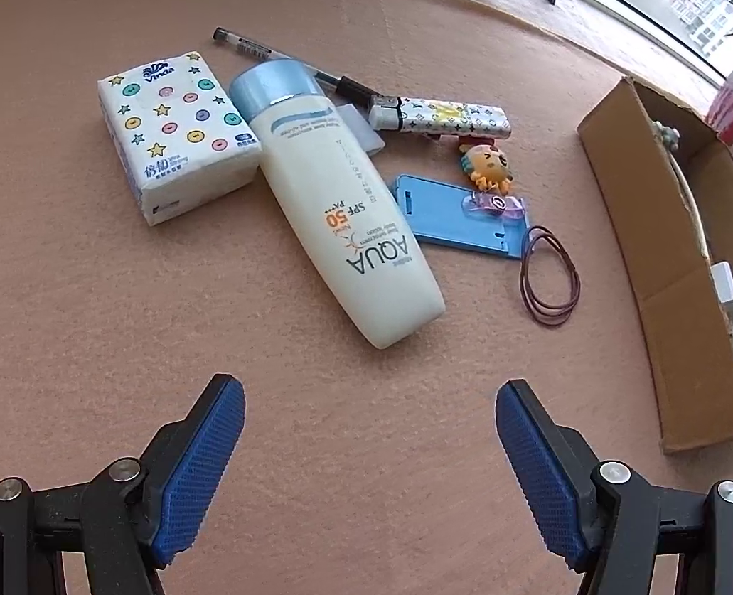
Along the camera's viewing axis, the pen @ (254,46) is twenty-one centimetres out.
A string stretched from the tissue pack @ (175,140) to the cream sunscreen bottle @ (340,205) would measure seven centimetres.
From where the picture was taken, the tissue pack @ (175,140) is about fifteen centimetres away.
The camera sees the pink-covered table @ (12,313) at a depth of thirteen centimetres.
Between the blue card holder @ (455,216) and the point at (129,185), the more distant from the lens is the blue card holder @ (455,216).
Along the camera's viewing axis, the point at (272,507) is fourteen centimetres out.
As far as I can tell, the patterned lighter-shaped case @ (443,115) is twenty-two centimetres from the camera.
The distance from the point at (61,227) to the blue card holder @ (455,216) is nineteen centimetres.
